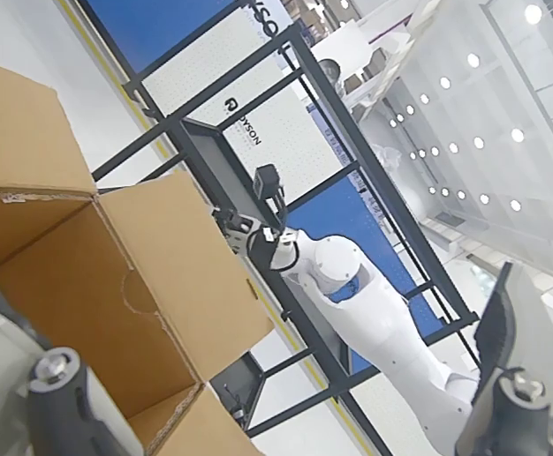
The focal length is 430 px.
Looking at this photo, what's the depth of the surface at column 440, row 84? 582.2 centimetres
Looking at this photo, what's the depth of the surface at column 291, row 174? 307.4 centimetres
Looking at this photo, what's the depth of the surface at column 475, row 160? 591.1 centimetres
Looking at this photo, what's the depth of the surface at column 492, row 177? 591.7 centimetres
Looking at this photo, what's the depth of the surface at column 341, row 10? 579.1 centimetres
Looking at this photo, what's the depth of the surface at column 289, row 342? 316.3 centimetres
